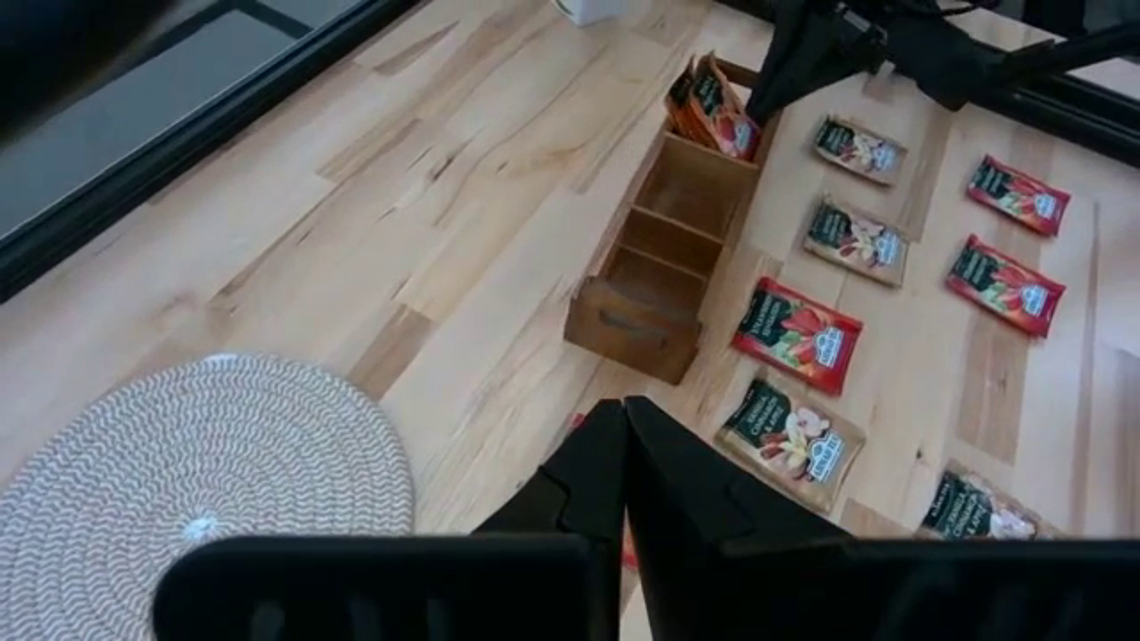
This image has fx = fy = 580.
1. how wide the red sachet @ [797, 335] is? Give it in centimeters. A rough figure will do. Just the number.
7
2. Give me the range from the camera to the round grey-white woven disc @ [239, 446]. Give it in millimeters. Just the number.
305
